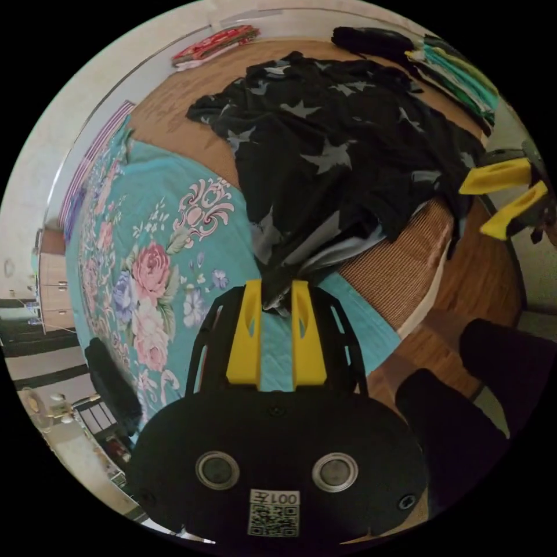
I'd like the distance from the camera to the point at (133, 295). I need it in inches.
11.3in, roughly.

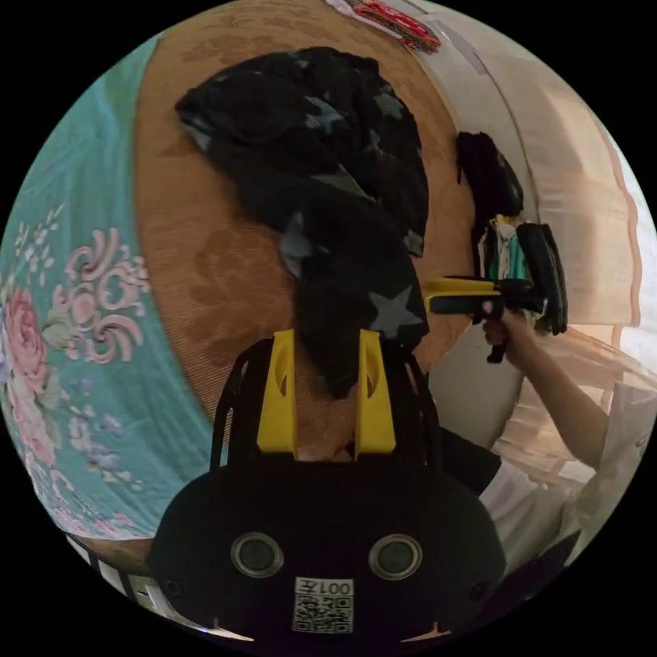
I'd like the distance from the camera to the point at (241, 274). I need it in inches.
7.2in, roughly.

